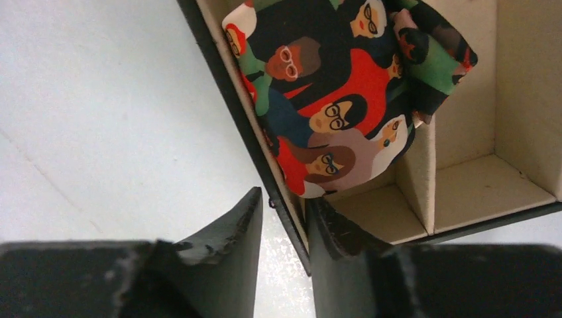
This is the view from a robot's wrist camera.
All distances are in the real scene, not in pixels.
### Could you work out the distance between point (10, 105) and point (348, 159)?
17.6 centimetres.

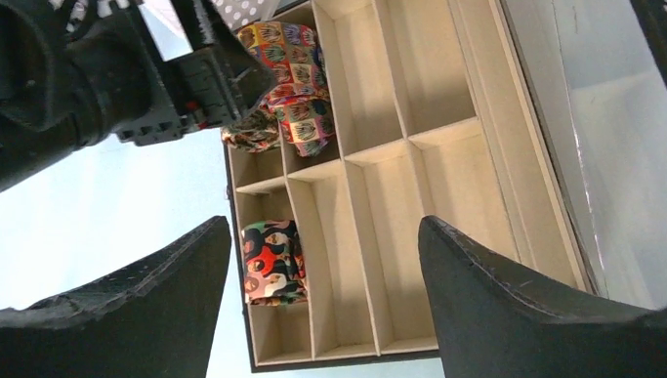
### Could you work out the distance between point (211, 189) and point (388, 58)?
24.9 centimetres.

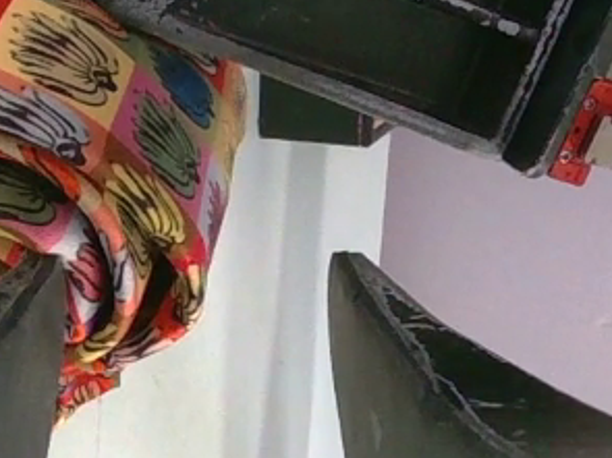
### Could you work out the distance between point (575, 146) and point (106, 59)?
8.6 centimetres.

